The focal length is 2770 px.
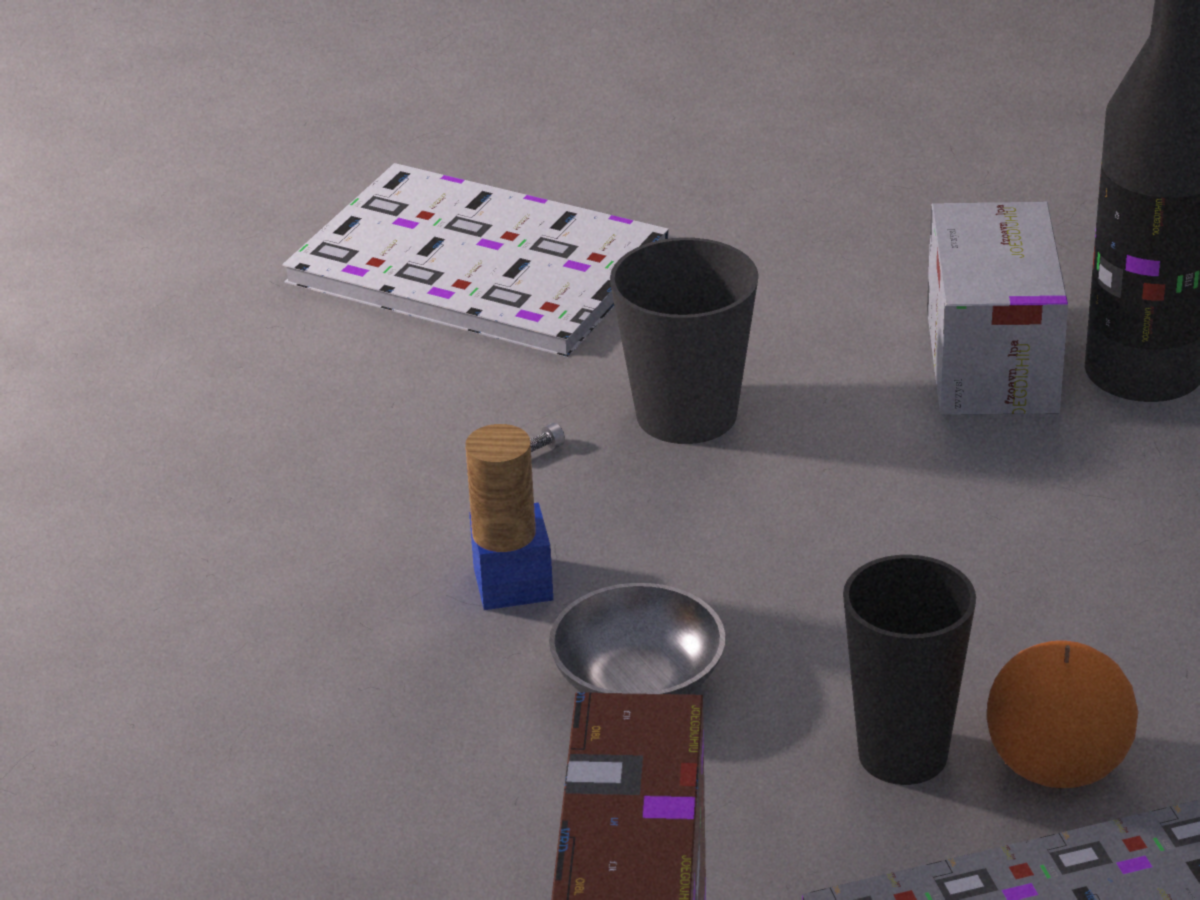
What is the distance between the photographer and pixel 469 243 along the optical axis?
6.238 ft

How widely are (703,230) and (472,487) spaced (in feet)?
1.423

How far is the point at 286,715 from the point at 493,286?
424mm

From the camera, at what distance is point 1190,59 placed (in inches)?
64.10

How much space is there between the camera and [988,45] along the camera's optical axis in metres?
2.139

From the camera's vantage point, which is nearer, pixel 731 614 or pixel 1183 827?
pixel 1183 827

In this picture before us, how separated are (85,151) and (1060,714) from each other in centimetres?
95.4

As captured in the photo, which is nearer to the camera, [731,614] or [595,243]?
[731,614]

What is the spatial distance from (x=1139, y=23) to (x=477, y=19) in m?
0.521

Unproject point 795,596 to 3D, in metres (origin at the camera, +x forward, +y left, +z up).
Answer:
(1.604, -0.113, -0.085)

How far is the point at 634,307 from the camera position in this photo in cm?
166.7

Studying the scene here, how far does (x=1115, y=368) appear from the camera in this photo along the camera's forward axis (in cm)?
174.4

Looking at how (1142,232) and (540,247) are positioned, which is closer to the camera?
(1142,232)

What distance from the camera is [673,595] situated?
1566 millimetres

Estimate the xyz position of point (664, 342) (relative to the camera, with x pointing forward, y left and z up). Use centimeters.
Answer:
(167.3, -3.9, 6.5)

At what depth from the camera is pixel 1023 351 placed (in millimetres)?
1714

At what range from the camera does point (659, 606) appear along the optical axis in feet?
5.154
